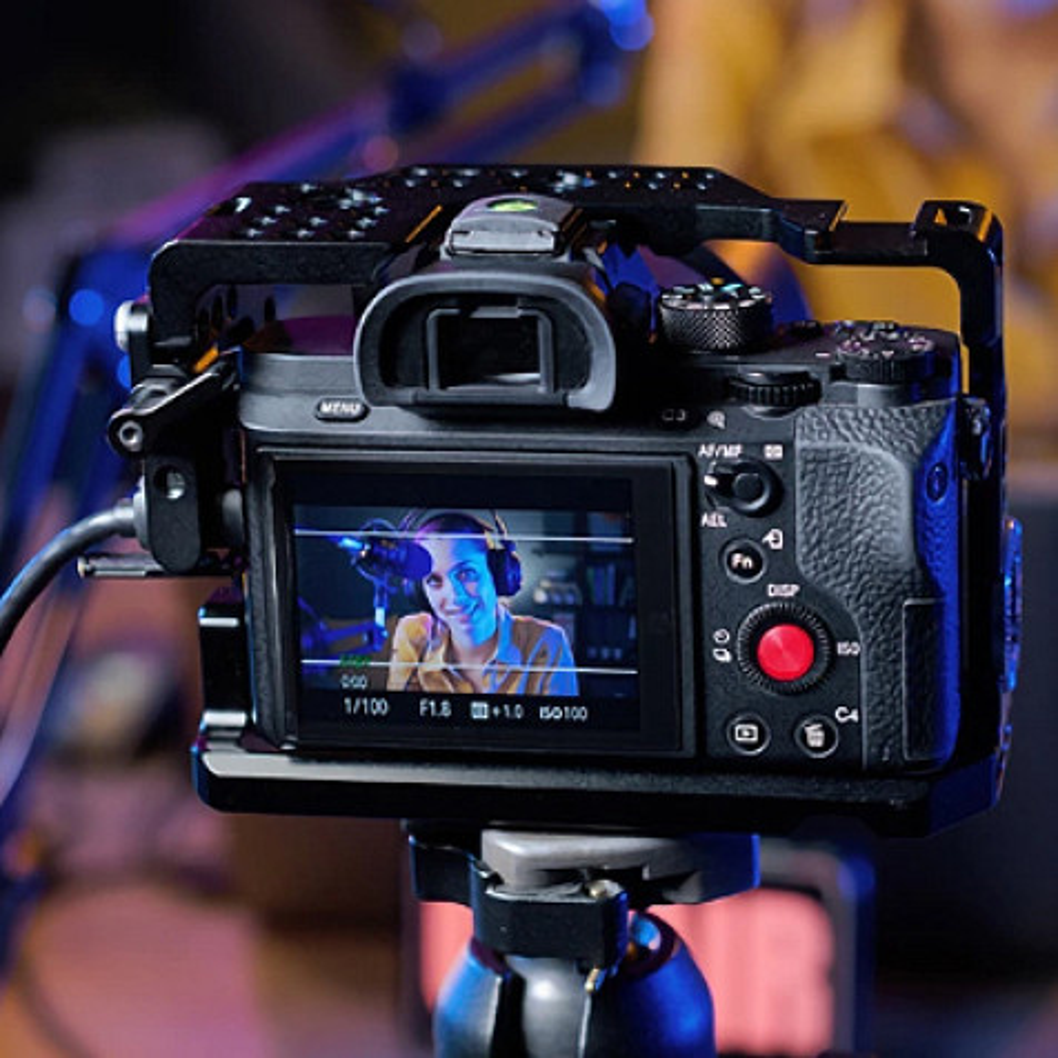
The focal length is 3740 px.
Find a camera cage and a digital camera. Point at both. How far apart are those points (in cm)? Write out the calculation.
Camera cage: at (650, 221), depth ≈ 68.1 cm
Digital camera: at (579, 507), depth ≈ 65.4 cm
Offset in the image plane ≈ 5.4 cm
Depth offset = 68.1 - 65.4 = 2.7 cm
Distance = √(offset in the image plane² + depth offset²) = √(5.4² + 2.7²) = 6.0 cm
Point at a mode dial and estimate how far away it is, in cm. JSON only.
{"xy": [714, 316], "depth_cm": 65.7}
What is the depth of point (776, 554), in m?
0.655
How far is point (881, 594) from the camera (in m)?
0.651
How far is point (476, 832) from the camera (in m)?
0.698
